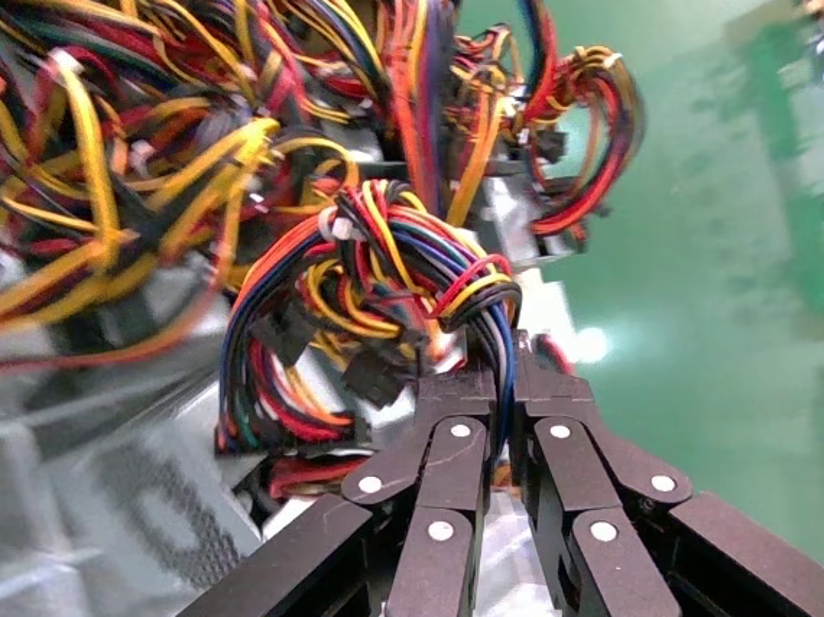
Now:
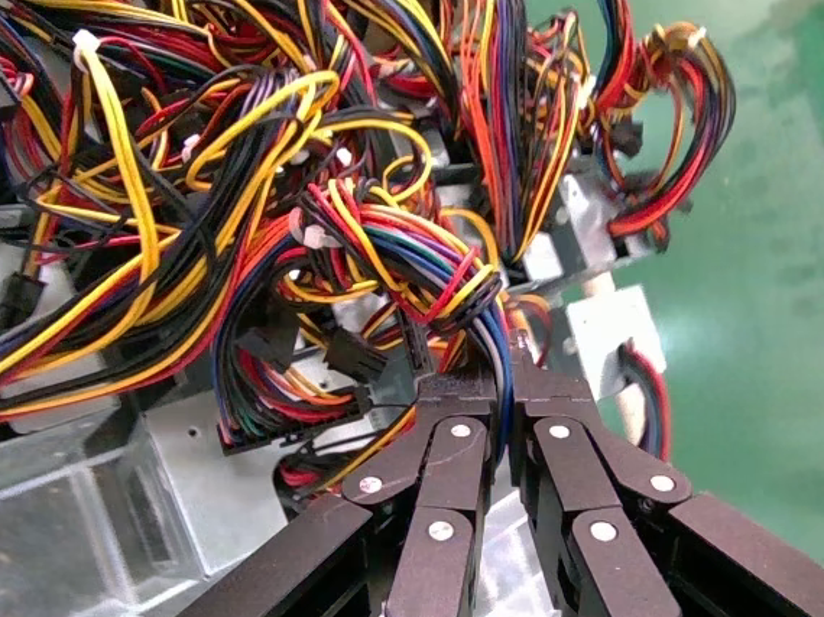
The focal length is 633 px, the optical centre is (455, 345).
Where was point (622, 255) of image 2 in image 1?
[544, 253]
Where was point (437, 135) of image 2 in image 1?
[370, 133]
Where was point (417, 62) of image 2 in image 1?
[352, 68]
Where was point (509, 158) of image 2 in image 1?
[434, 159]
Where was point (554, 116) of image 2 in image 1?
[477, 122]
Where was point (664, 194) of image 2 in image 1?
[579, 198]
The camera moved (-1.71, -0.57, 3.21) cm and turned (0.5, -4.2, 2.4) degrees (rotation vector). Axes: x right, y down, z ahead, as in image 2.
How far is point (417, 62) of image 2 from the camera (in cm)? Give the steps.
Same point in image 1: (352, 68)
Lens distortion: small
Without the rotation = (352, 68) rotated by (-0.5, 4.2, -2.4) degrees = (388, 81)
Disparity in x = 388 - 417 = -29 px
Pixels from centre = 388 - 455 = -67 px
Depth = (focal length * move right - pixels from centre * move ahead) / disparity = (633 * (-1.71) - (-67) * 3.21) / (-29) = (-1082.43 - (-215.07)) / (-29) = -867.36 / (-29) = 29.9 cm
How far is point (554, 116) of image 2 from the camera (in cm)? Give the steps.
Same point in image 1: (477, 122)
Lens distortion: small
Without the rotation = (477, 122) rotated by (-0.5, 4.2, -2.4) degrees = (514, 125)
Disparity in x = 514 - 554 = -40 px
Pixels from centre = 514 - 455 = 59 px
Depth = (focal length * move right - pixels from centre * move ahead) / disparity = (633 * (-1.71) - 59 * 3.21) / (-40) = (-1082.43 - 189.39) / (-40) = -1271.82 / (-40) = 31.8 cm
